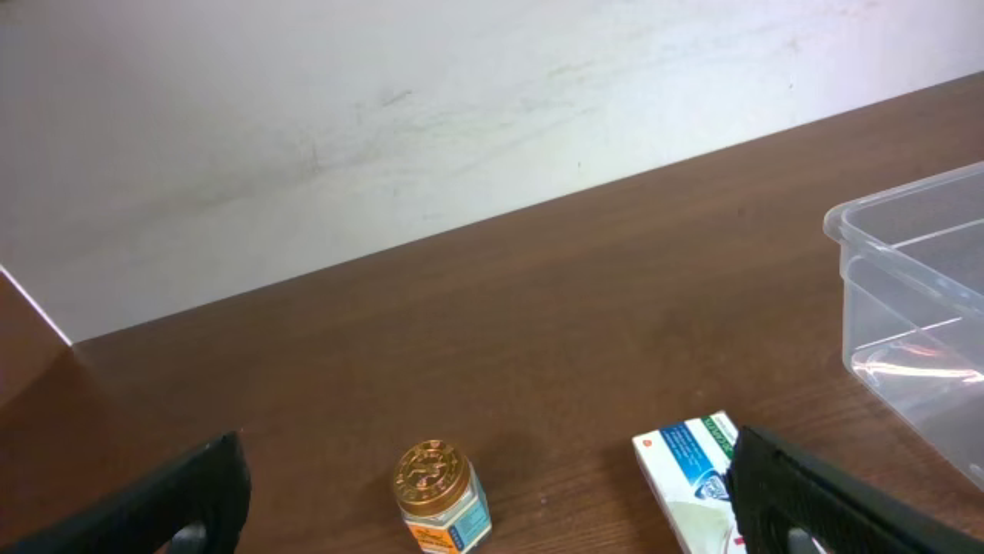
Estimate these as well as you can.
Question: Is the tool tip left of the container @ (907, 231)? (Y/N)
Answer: Y

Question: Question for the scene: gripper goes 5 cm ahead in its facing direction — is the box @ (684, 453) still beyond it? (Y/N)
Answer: Y

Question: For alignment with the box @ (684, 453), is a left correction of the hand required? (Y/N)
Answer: N

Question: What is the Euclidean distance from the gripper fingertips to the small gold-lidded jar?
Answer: About 15.9 cm

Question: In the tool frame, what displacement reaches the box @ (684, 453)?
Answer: Right 9.5 cm, then down 11.3 cm, then forward 11.2 cm

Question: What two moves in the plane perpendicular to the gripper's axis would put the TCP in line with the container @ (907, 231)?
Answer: Right 22.8 cm, then down 2.4 cm

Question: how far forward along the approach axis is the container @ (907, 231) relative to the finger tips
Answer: About 18.5 cm

